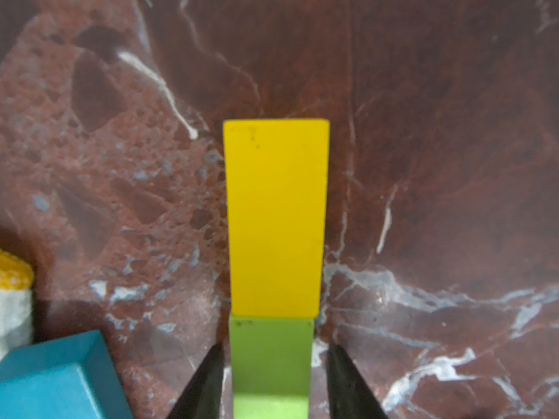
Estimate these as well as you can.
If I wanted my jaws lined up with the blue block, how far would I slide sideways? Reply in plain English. About 3 in to the left, I think.
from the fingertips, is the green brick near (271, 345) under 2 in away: yes
